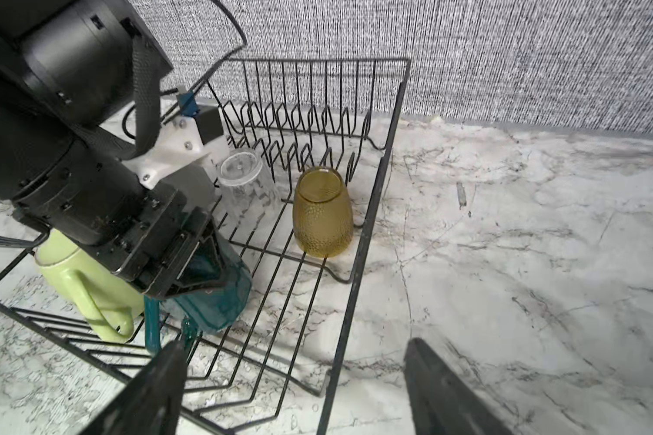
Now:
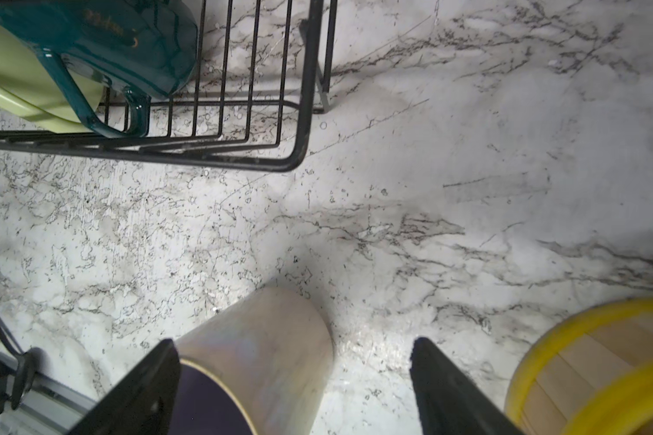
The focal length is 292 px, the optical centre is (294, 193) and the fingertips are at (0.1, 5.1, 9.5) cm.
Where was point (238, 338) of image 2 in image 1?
out of view
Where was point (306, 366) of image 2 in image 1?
out of view
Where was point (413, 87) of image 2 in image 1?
[389, 402]
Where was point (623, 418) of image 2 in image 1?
out of view
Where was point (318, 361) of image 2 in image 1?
out of view
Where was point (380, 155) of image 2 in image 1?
out of view
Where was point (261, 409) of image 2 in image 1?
out of view
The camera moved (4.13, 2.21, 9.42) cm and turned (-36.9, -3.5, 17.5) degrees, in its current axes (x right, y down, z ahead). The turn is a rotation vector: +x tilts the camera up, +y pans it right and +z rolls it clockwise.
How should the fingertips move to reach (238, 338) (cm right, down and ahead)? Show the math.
Same point in image 1: out of view, so can't triangulate
Estimated depth ≈ 15.8 cm
Right of the camera ≈ -3.0 cm
Down from the camera ≈ 7.3 cm
Offset = (right, down, depth) - fingertips = (-3.0, 7.3, 15.8) - (0.1, 5.1, 9.5) = (-3.1, 2.2, 6.3) cm
Between the fingers? no
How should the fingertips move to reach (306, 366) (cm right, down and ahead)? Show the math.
Same point in image 1: out of view, so can't triangulate
Estimated depth ≈ 17.6 cm
Right of the camera ≈ 0.7 cm
Down from the camera ≈ 9.7 cm
Offset = (right, down, depth) - fingertips = (0.7, 9.7, 17.6) - (0.1, 5.1, 9.5) = (0.6, 4.6, 8.1) cm
Between the fingers? no
